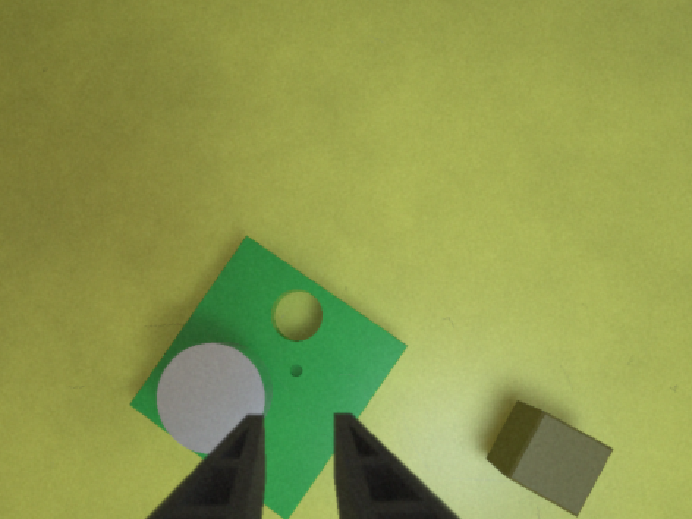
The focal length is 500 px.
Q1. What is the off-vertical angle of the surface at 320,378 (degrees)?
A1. 90

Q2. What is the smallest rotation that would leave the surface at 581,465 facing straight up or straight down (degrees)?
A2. 0

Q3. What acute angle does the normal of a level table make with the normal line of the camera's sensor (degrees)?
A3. 8

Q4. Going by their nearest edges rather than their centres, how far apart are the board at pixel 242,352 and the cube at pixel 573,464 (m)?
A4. 0.06

